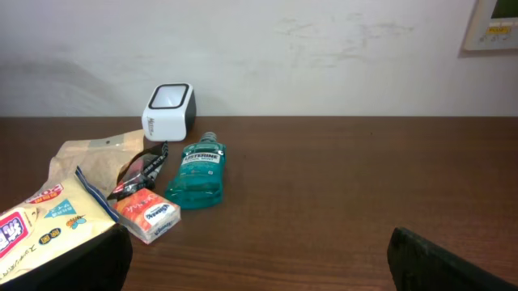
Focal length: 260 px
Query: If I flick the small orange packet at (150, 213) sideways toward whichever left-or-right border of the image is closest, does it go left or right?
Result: left
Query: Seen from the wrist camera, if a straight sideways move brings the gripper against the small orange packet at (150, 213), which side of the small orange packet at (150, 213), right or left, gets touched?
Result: right
